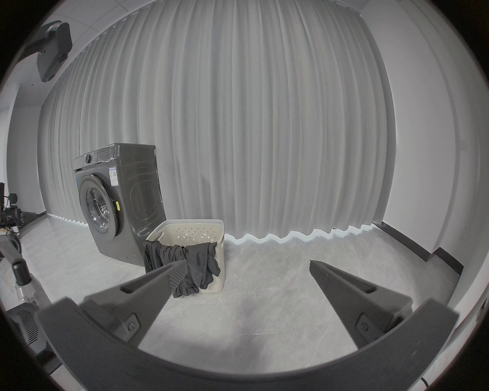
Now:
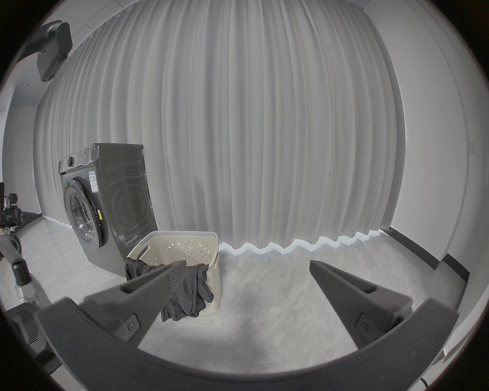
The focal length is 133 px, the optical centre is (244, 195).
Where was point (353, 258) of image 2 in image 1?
[344, 248]
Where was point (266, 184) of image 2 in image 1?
[264, 180]
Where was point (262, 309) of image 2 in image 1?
[261, 288]
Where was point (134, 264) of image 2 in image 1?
[153, 244]
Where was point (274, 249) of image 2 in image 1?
[272, 240]
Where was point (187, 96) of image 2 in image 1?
[194, 102]
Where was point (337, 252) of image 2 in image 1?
[330, 242]
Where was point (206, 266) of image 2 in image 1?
[215, 243]
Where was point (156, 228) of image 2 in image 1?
[166, 220]
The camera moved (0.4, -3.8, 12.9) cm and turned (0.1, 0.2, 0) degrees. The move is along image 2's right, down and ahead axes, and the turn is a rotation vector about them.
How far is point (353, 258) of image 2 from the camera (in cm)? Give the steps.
Same point in image 1: (344, 248)
Lens distortion: too large to triangulate
Depth ~ 80.2 cm
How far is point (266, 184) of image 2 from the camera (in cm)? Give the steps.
Same point in image 1: (264, 180)
Lens distortion: small
Corrected for the turn = (264, 180) rotated by (-0.1, -0.2, 0) degrees = (264, 180)
Parallax in y = 180 - 184 = -4 px, too small to triangulate
Depth ~ 85.0 cm
